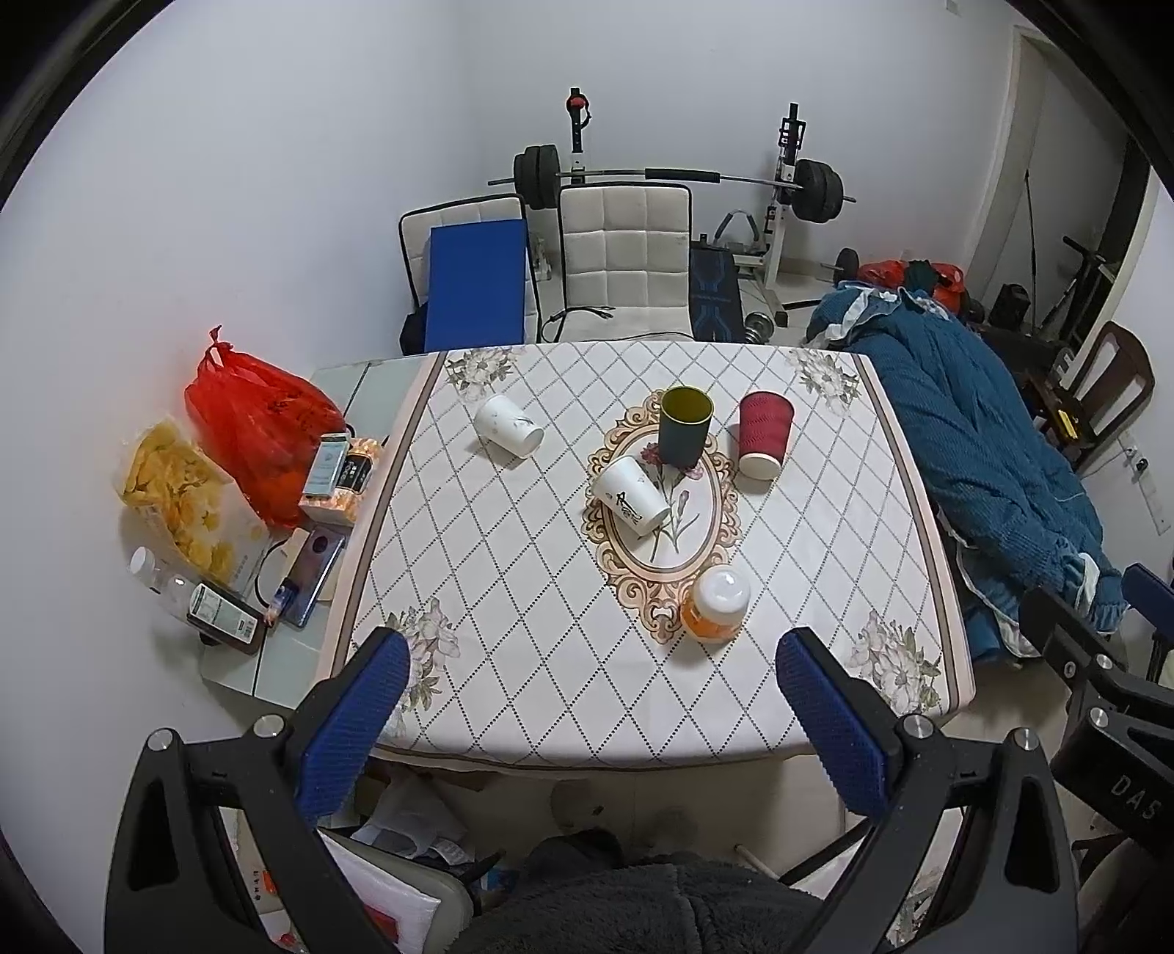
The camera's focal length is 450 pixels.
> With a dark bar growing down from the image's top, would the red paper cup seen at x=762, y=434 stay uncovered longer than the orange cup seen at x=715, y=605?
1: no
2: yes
1
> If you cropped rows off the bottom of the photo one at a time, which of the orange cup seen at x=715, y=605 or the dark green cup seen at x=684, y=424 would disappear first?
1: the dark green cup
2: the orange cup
2
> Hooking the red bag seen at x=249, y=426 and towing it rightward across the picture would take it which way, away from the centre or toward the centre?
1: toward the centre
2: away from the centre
1
